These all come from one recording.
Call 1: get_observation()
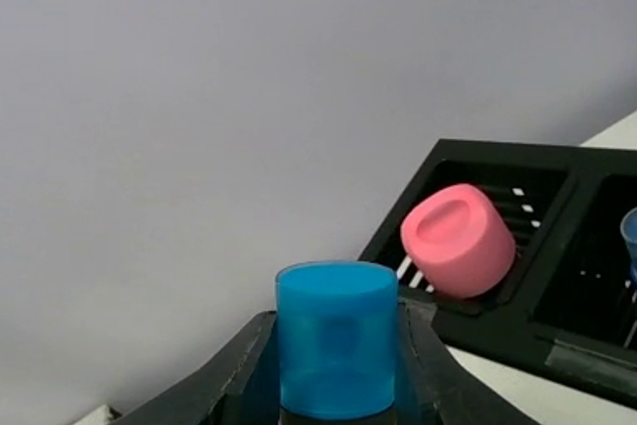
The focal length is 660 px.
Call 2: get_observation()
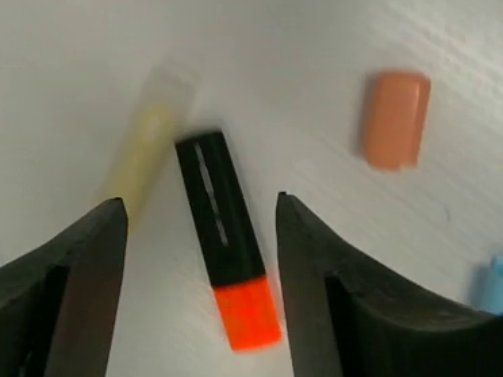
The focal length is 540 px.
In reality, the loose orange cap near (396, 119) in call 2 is 2.4 cm wide.
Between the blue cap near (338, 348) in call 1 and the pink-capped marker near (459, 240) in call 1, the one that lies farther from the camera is the pink-capped marker.
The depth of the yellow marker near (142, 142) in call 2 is 25.6 cm.
